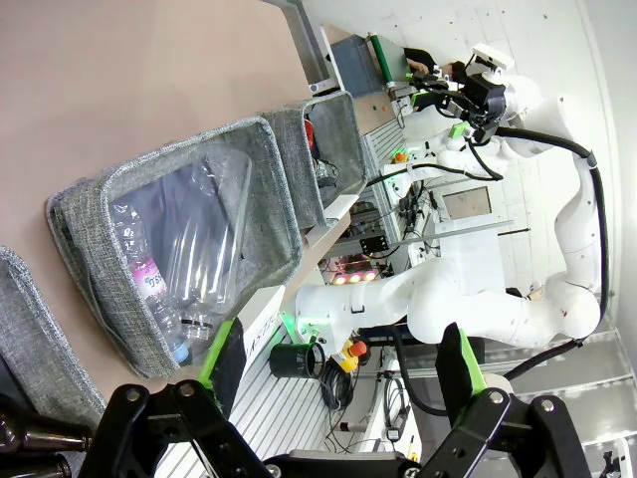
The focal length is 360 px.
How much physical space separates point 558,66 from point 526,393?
9.836ft

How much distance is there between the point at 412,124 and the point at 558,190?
1.761m

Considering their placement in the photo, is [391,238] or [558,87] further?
[558,87]

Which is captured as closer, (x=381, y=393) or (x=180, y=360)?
(x=180, y=360)

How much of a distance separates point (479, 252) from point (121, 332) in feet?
6.474

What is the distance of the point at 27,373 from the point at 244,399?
0.530m

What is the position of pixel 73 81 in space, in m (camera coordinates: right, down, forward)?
(-0.278, -0.185, 0.313)

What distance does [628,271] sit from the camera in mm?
2806

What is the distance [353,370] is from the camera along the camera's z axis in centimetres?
109.5

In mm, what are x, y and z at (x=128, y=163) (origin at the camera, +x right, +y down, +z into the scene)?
(-159, -67, 269)

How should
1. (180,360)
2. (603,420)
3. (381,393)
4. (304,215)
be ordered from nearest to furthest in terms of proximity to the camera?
(180,360), (304,215), (381,393), (603,420)

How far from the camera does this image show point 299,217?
0.630 meters

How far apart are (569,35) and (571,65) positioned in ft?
0.937

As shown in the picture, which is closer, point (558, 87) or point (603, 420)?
point (603, 420)

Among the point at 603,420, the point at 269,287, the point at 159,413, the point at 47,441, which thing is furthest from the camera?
the point at 603,420

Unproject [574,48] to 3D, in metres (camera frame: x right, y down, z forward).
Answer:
(2.298, -1.756, 2.297)

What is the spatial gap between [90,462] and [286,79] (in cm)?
80.8

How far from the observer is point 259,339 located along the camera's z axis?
44.6cm

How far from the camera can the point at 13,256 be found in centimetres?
17.4

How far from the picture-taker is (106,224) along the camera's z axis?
24.5 cm

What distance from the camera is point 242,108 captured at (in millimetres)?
599

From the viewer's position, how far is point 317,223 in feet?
2.043

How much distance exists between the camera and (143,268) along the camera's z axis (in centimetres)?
37.4
